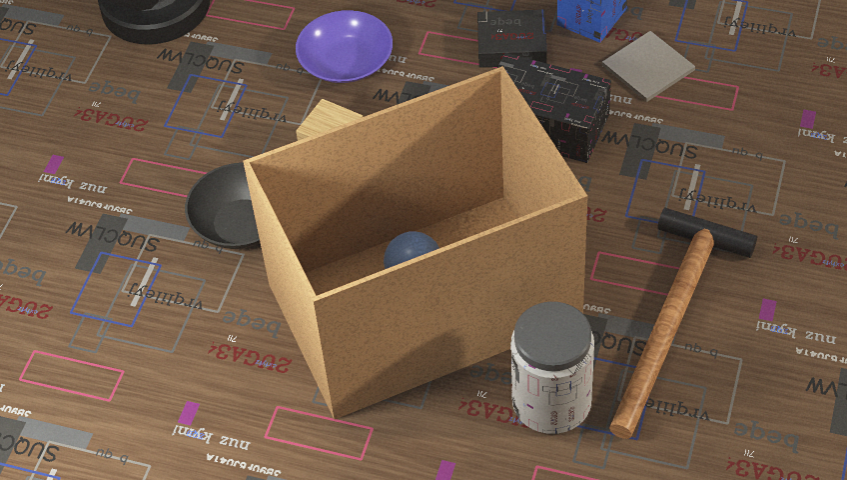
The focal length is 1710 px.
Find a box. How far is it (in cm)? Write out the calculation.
Location: (511, 36)
Endpoints: (479, 39), (545, 37)
Apparent size = √((545 - 479)² + (39 - 37)²) = 66 px
Physical size ≈ 8.4 cm
Distance = focal length × physical size / apparent size = 1710 × 8.4 / 66 = 217.6 cm
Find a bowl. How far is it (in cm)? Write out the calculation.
Location: (344, 46)
Endpoints: (296, 46), (392, 46)
Apparent size = 392 - 296 = 96 px
Physical size ≈ 12.1 cm
Distance = focal length × physical size / apparent size = 1710 × 12.1 / 96 = 215.5 cm
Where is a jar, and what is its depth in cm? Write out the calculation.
Location: (552, 367)
Endpoints: (511, 367), (592, 367)
Apparent size = 592 - 511 = 81 px
Physical size ≈ 8.3 cm
Distance = focal length × physical size / apparent size = 1710 × 8.3 / 81 = 175.2 cm
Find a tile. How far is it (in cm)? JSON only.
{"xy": [648, 66], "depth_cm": 212.5}
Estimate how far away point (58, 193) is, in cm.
205.9
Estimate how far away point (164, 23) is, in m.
2.18
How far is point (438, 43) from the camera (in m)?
2.18
